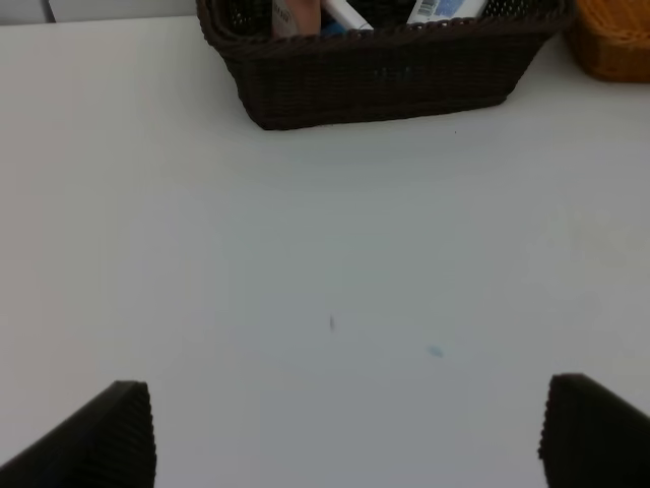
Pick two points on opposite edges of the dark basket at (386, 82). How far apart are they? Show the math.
Actual size ≈ 23.5 cm
Edge pixels: (226, 65), (528, 65)
Size in pixels = 528 − 226 = 302 px
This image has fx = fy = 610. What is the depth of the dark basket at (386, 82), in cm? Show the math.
Distance = focal length × actual size ÷ size in pixels = 610 × 23.5 ÷ 302 = 47.5 cm
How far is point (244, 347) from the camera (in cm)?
38.5
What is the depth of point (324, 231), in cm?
44.8
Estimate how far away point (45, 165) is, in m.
0.478
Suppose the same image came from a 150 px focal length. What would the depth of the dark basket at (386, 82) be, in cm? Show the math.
Distance = focal length × actual size ÷ size in pixels = 150 × 23.5 ÷ 302 = 11.7 cm
